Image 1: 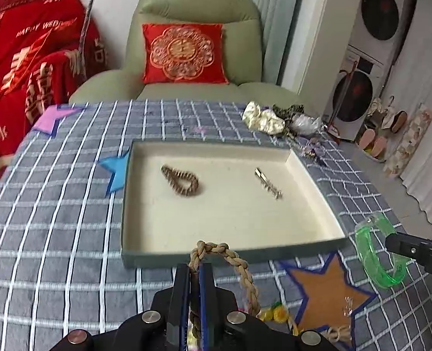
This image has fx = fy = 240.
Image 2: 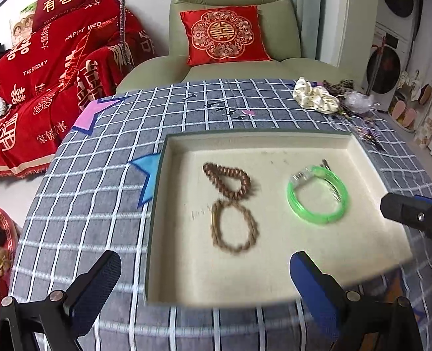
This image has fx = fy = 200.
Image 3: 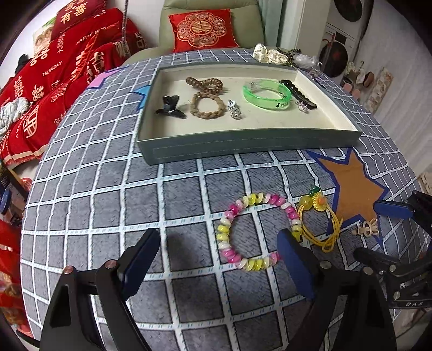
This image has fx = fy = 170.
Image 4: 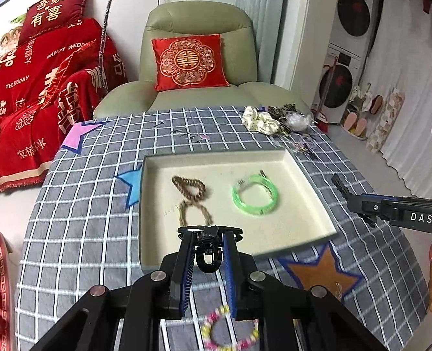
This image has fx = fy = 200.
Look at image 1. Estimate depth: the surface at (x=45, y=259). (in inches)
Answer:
8.3 in
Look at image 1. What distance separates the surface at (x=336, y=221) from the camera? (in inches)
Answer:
12.3 in
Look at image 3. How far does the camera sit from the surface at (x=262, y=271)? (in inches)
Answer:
4.5 in
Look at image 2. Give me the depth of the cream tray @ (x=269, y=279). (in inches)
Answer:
6.7 in
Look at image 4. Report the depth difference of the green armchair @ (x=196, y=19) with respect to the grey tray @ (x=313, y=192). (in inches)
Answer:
26.8 in
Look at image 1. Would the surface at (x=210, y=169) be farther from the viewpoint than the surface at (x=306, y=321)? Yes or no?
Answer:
yes
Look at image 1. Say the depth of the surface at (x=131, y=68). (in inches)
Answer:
45.2 in
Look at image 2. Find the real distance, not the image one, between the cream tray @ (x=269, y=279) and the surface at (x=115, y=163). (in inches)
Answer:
10.2 in
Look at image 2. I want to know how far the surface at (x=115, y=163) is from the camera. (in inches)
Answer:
11.2 in
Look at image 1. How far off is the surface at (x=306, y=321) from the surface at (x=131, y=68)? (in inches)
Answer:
51.8 in
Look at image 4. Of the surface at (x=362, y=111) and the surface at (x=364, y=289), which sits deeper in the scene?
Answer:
the surface at (x=362, y=111)
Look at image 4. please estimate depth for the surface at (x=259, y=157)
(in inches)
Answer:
15.8 in
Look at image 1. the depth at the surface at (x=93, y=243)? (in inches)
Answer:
9.6 in
